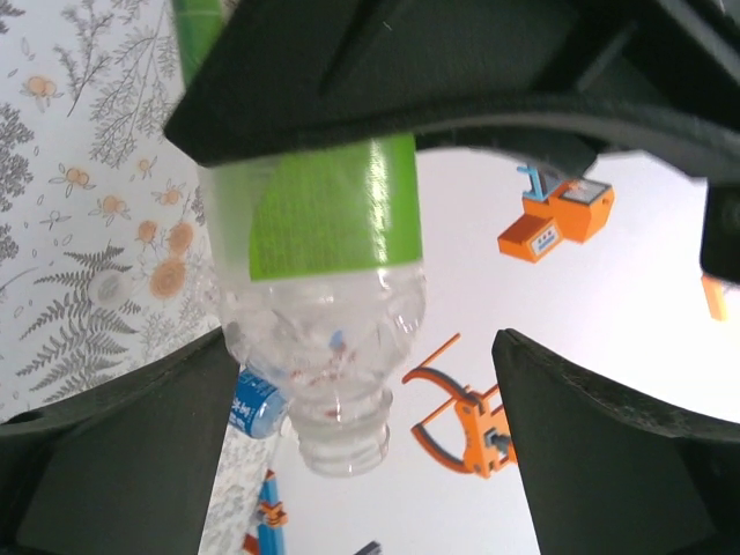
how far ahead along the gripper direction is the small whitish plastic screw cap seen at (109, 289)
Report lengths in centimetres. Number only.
15.4
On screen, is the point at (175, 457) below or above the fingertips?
below
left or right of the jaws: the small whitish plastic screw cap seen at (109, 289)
left
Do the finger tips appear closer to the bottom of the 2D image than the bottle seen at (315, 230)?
yes
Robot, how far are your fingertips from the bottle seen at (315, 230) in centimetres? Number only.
5.4
